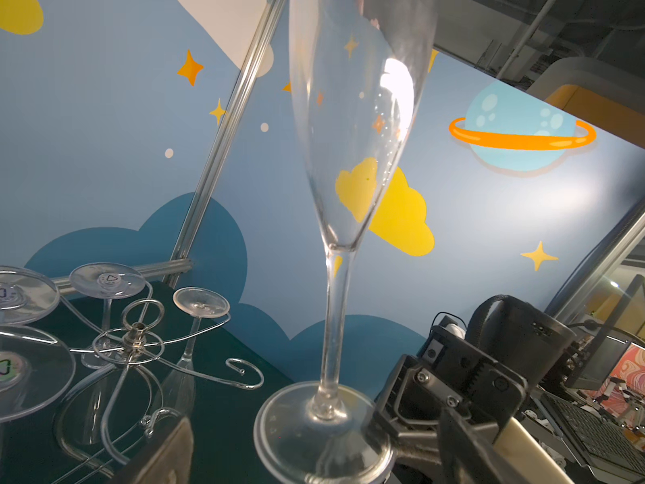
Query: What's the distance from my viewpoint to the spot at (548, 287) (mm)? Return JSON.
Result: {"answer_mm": 700}
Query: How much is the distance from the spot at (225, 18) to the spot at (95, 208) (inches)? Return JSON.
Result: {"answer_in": 20.4}
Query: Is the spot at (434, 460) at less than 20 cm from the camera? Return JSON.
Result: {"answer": true}
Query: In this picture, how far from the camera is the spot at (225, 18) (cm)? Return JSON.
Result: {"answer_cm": 69.5}
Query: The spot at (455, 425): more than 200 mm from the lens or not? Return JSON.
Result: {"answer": false}
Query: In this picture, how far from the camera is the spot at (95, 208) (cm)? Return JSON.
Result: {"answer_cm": 60.8}
